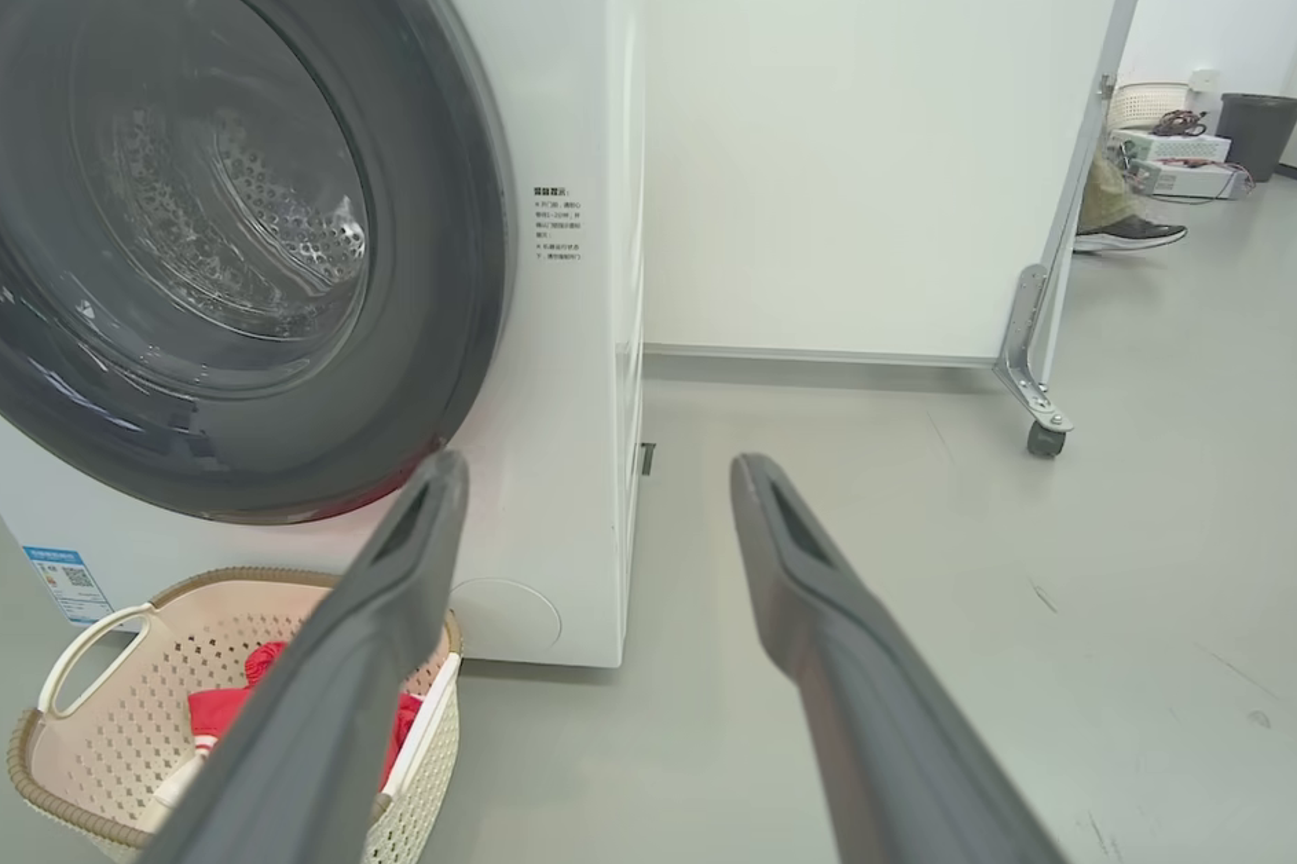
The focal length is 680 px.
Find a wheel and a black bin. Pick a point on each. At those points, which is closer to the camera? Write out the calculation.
Wheel: pixel (1045, 440), depth ≈ 90.0 cm
Black bin: pixel (1260, 131), depth ≈ 218.8 cm
Comparison: 90.0 < 218.8
Closer: wheel
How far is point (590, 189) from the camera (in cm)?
38.4
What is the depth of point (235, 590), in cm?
56.9
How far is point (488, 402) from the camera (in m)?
0.467
